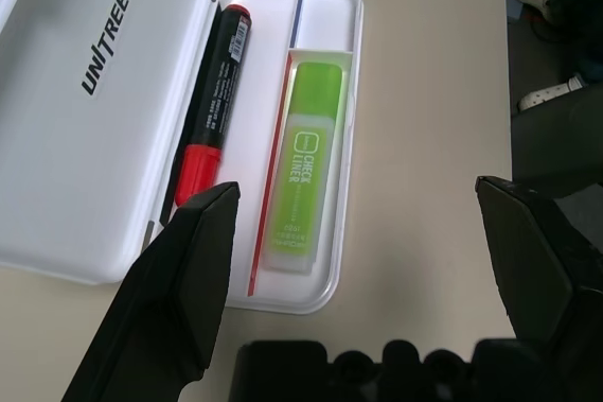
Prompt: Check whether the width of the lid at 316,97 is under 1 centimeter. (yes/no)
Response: No

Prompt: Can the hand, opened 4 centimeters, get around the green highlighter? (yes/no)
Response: Yes

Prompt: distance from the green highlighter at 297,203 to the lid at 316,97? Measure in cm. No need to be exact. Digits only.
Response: 6

